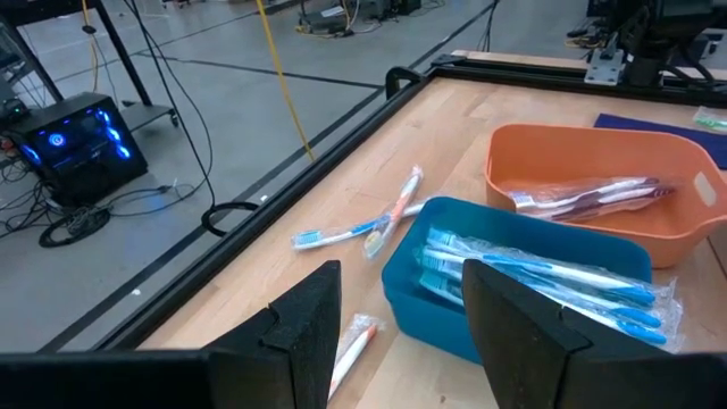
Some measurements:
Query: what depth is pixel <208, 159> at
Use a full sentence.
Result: The camera sees pixel <208, 159> at a depth of 233.7 cm.
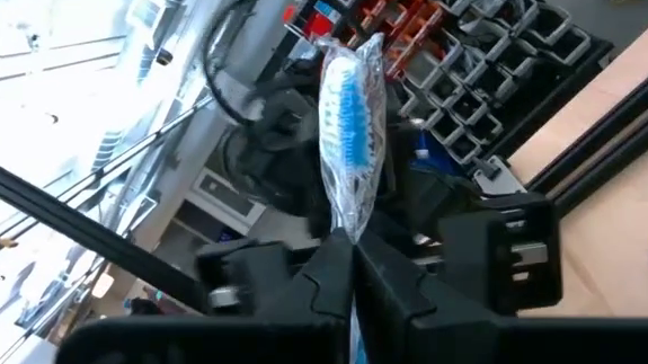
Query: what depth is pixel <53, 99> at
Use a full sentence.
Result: The camera sees pixel <53, 99> at a depth of 326.8 cm.
